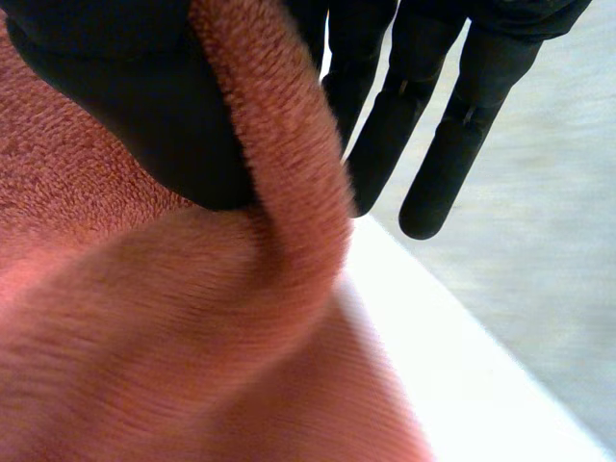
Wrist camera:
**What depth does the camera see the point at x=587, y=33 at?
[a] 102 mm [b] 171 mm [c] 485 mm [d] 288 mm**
c

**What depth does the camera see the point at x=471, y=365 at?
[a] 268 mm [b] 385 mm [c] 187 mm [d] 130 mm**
b

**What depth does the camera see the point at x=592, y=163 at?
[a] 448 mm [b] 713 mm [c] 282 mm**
a

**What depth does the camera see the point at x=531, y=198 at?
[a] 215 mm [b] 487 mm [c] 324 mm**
b

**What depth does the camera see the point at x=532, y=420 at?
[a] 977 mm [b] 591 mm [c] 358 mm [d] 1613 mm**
c

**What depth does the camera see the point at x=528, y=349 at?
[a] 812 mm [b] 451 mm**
b

